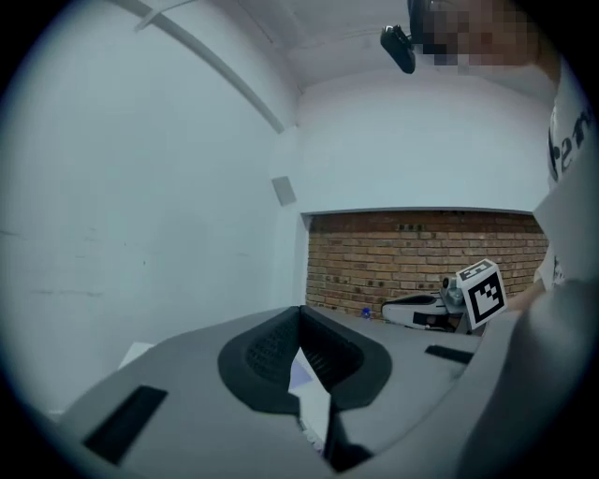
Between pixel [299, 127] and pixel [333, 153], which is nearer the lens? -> pixel [333, 153]
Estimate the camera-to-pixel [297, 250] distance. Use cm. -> approx. 118.0 cm
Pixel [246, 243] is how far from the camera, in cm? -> approx. 90.9 cm
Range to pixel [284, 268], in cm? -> approx. 115.4 cm
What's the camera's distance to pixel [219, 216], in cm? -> approx. 72.7 cm
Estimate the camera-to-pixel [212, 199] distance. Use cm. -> approx. 68.6 cm
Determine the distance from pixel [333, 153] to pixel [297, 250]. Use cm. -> approx. 93.0 cm
